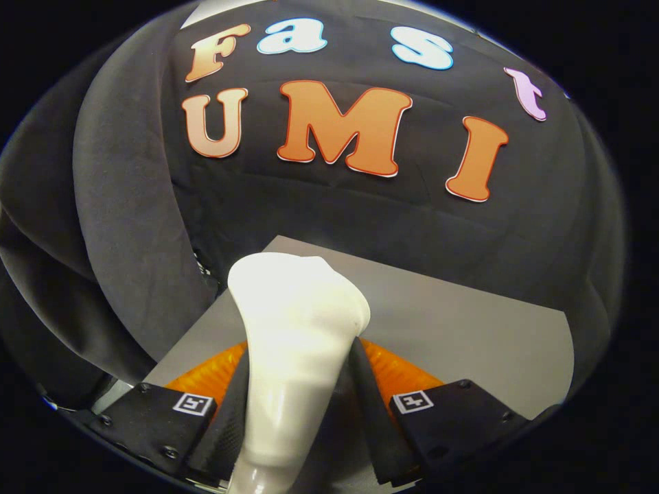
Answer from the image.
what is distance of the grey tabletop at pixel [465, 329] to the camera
0.195 m
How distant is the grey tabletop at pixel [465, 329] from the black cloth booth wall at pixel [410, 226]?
0.608 m
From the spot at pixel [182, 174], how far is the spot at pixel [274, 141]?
0.442 m
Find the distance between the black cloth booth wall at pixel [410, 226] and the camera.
0.758 m
